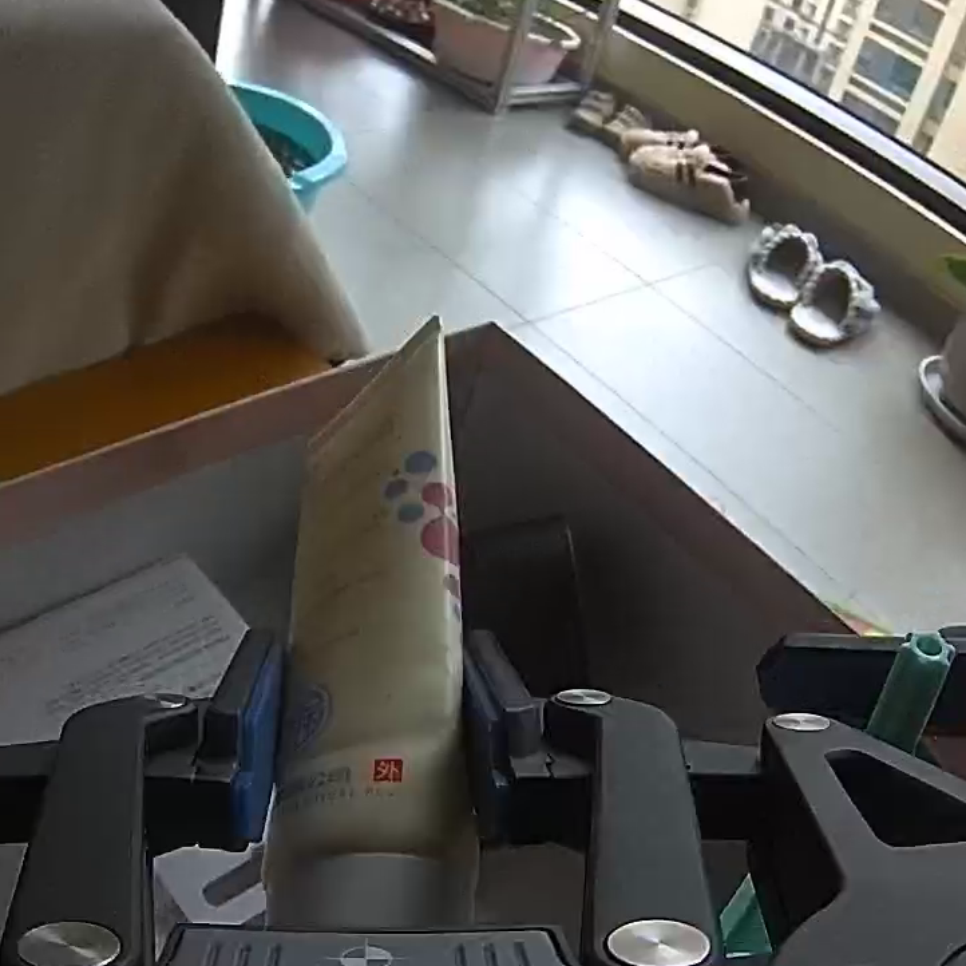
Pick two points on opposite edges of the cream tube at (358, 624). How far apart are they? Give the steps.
Actual size ≈ 2.3 cm
Endpoints: (291, 624), (460, 624)
Apparent size = 460 - 291 = 169 px
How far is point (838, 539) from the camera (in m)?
1.233
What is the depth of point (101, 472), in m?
0.202
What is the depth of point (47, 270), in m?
0.300
